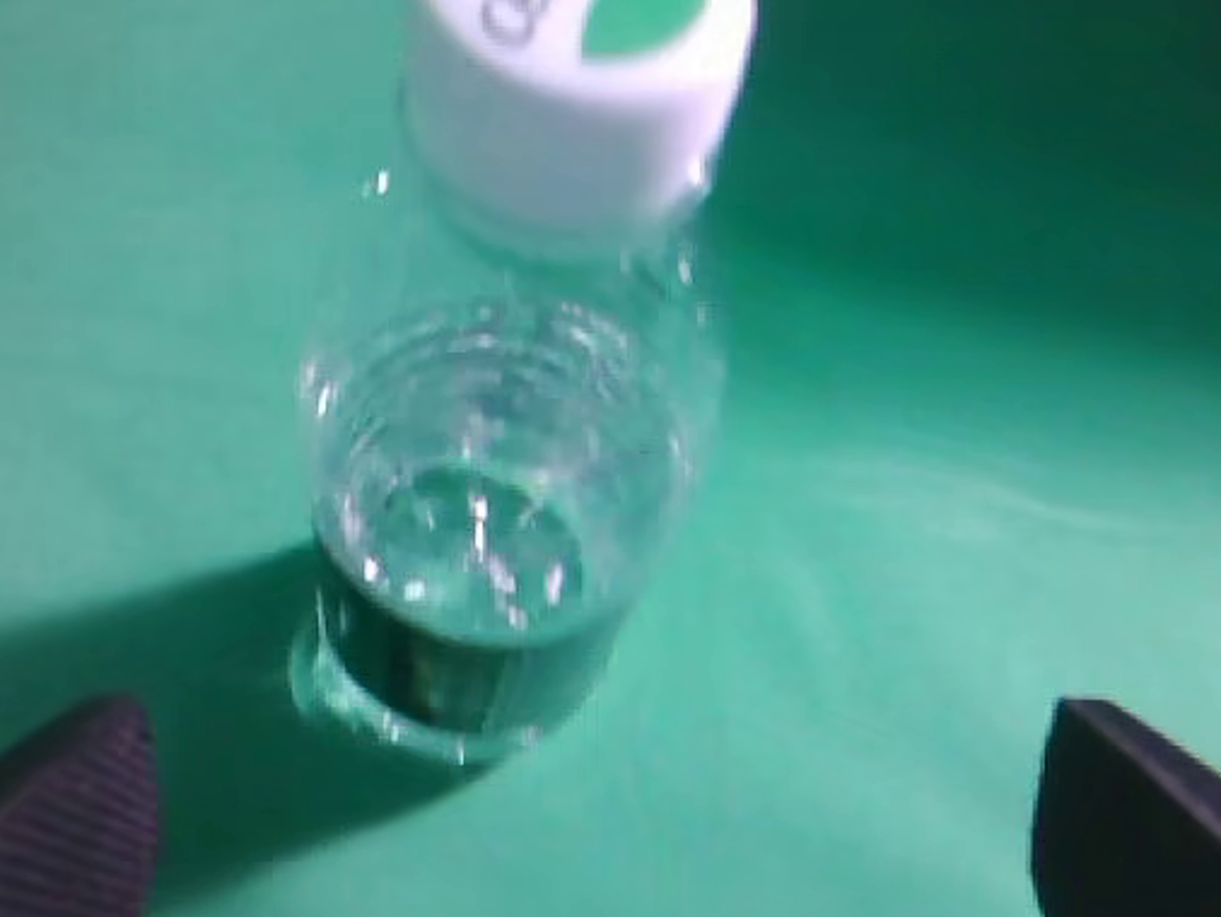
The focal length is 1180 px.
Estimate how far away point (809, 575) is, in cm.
29.2
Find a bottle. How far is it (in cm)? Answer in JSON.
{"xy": [515, 370], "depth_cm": 14.9}
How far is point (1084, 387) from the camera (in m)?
0.34
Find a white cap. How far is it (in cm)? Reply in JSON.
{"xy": [577, 61], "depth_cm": 10.8}
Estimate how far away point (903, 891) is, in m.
0.26
